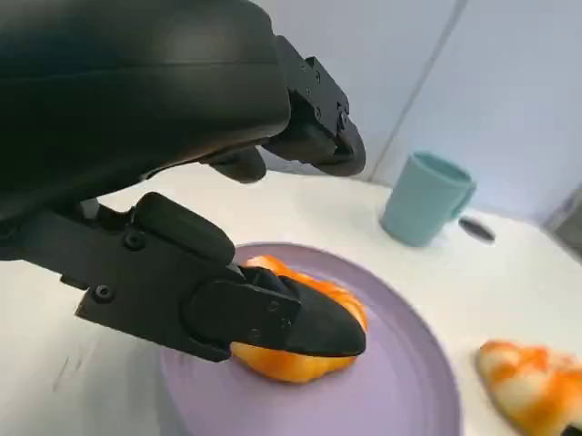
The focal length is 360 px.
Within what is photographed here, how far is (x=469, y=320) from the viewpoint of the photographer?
0.343 meters

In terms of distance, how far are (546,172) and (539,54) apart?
0.207 m

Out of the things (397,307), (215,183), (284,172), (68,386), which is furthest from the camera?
(284,172)

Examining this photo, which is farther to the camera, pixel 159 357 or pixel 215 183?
pixel 215 183

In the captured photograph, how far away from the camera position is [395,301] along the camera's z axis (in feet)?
0.982

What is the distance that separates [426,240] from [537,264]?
0.200 m

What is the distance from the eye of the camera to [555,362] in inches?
10.93

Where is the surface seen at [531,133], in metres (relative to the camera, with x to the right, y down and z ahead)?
(0.340, -0.124, 0.512)

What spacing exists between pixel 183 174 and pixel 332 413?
28.6 centimetres

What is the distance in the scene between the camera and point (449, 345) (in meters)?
0.305

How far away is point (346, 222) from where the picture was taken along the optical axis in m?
0.428

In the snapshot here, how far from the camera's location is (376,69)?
42.5 centimetres

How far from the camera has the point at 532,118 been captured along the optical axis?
49.4 cm

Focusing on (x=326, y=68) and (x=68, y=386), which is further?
(x=326, y=68)

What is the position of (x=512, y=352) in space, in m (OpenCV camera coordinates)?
(0.172, 0.106, 0.281)

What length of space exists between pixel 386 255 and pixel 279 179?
16.7 cm

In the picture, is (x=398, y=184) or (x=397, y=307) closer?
(x=397, y=307)

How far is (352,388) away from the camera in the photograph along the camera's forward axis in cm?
23.7

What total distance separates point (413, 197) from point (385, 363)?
0.653 feet

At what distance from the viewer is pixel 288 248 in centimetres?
30.5

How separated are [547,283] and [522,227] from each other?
17.4 centimetres

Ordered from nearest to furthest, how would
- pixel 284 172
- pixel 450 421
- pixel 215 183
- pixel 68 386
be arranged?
pixel 68 386
pixel 450 421
pixel 215 183
pixel 284 172

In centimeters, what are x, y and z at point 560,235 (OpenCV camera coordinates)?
(47.4, 2.9, 63.4)
